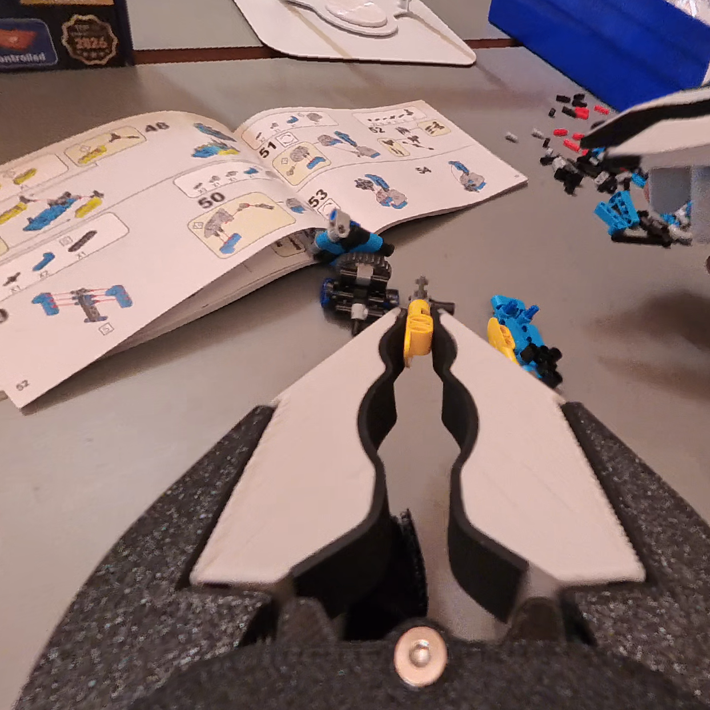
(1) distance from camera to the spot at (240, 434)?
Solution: 9.2 centimeters
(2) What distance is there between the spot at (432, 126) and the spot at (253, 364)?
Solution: 27.2 centimeters
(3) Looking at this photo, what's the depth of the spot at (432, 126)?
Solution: 37.8 centimeters
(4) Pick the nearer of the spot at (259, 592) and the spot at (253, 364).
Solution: the spot at (259, 592)
